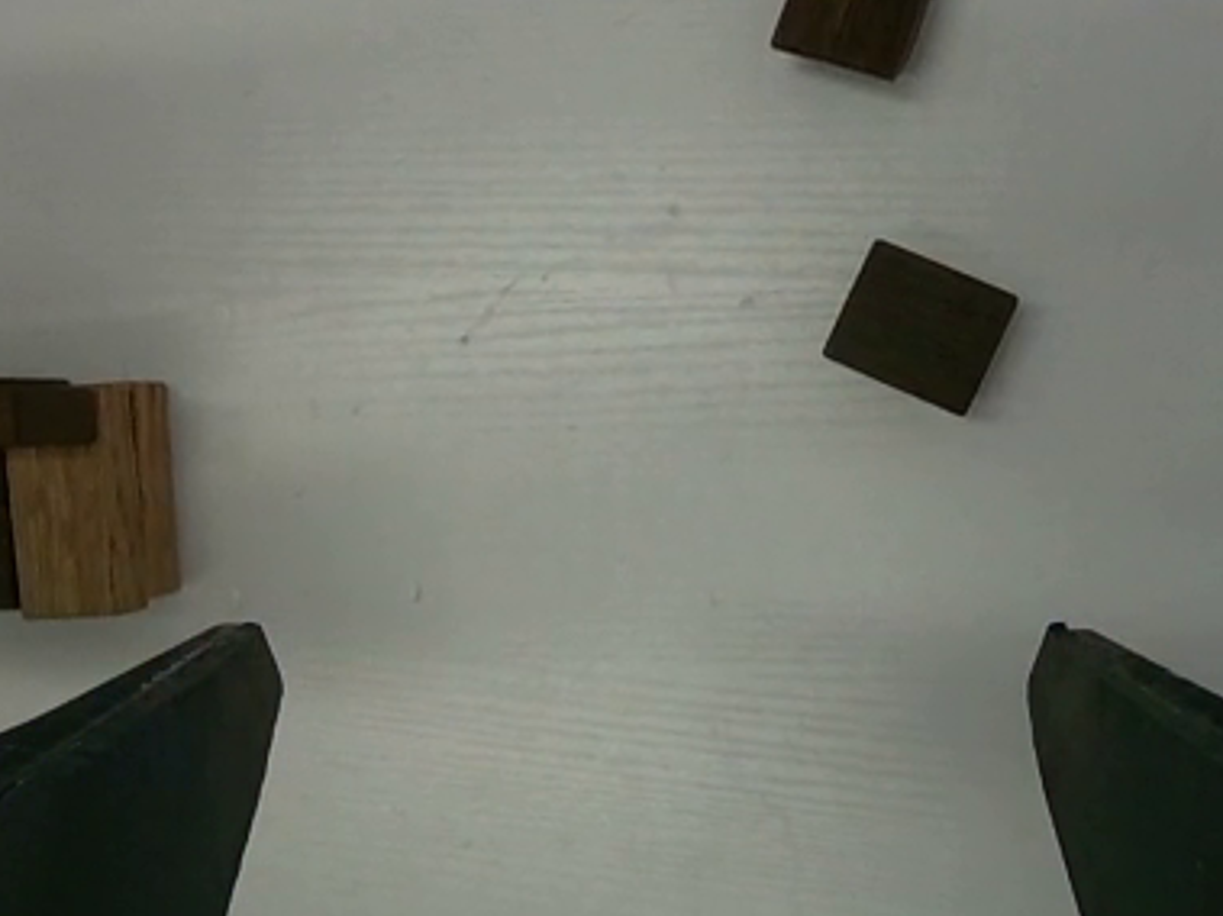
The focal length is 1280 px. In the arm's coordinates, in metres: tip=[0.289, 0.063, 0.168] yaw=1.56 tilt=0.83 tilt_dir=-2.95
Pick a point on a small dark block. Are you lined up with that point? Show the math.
Small dark block: pixel (918, 327)
Spot straight below the gripper: (804, 529)
Offset right in the picture ~ 0.027 m
Offset up in the picture ~ 0.047 m
Picture right, in the arm's axes = (cos(yaw), sin(yaw)) = (cos(1.56), sin(1.56)) = (0.011, 1.000)
Picture up, in the arm's axes = (-sin(yaw), cos(yaw)) = (-1.000, 0.011)
Move = offset right * picture right + offset up * picture up = 0.027 * (0.011, 1.000) + 0.047 * (-1.000, 0.011) = (-0.047, 0.028) m
Target = tip + move = (0.289, 0.063) + (-0.047, 0.028) = (0.242, 0.091) m
Length of the move = sqrt((-0.047)**2 + 0.028**2) = 0.055 m
Lined up (within 0.02 m)? 0.055 >= 0.02, so no
